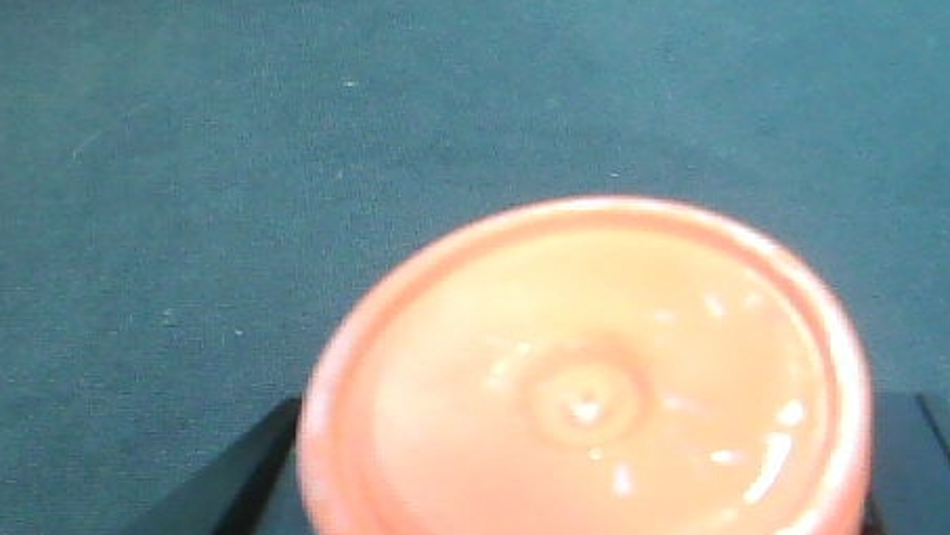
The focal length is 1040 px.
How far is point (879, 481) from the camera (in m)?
0.09
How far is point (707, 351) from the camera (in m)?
0.09
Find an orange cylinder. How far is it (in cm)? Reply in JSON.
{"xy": [586, 429], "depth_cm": 8.5}
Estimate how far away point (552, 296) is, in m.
0.10
